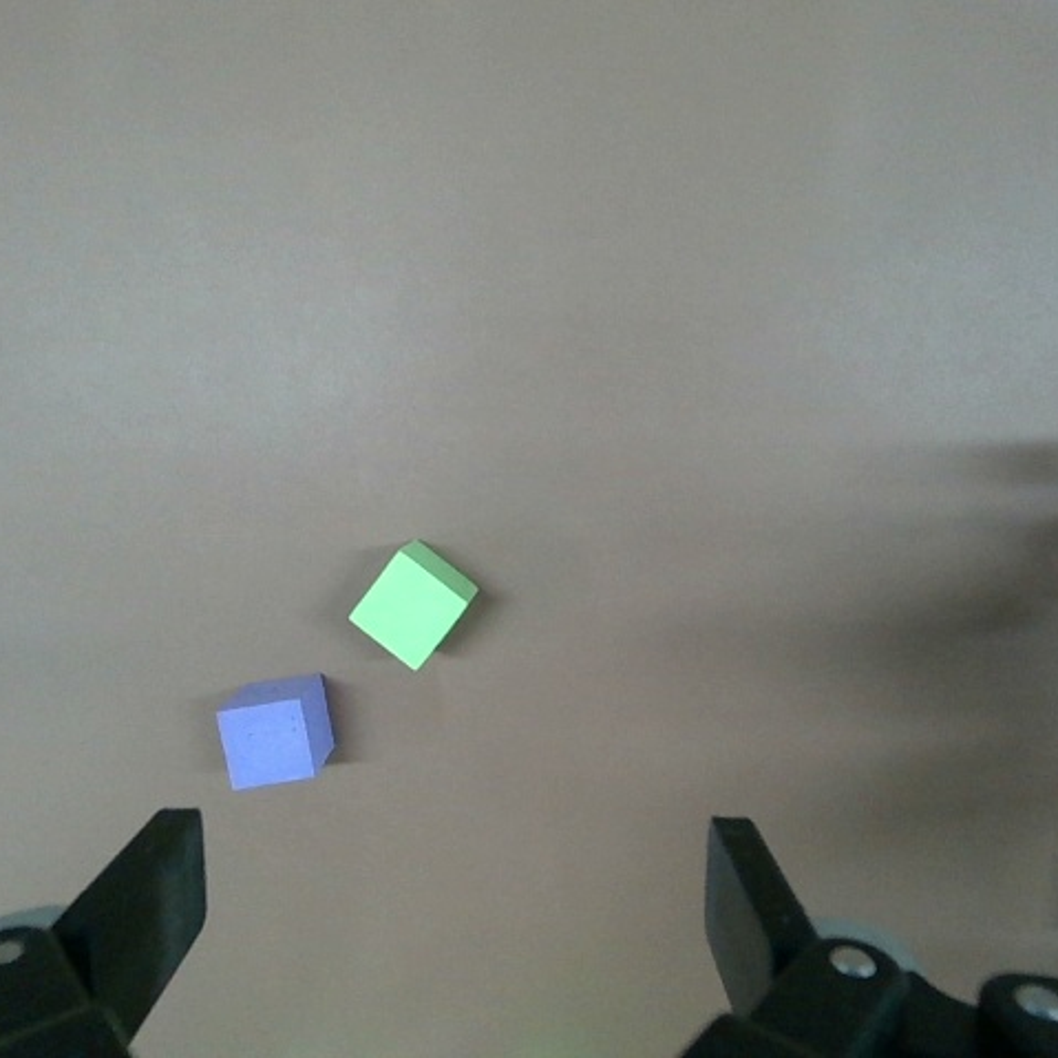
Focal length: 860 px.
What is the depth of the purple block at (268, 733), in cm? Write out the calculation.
Actual size ≈ 7.8 cm
Opposite edges: (221, 741), (330, 723)
Size in the image = √((330 − 221)² + (741 − 723)²) = 110 px
Distance from the camera = focal length × actual size / size in the image = 860 × 7.8 / 110 = 61.0 cm
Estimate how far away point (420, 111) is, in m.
0.594
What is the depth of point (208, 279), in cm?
61.6
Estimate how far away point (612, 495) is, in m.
0.627
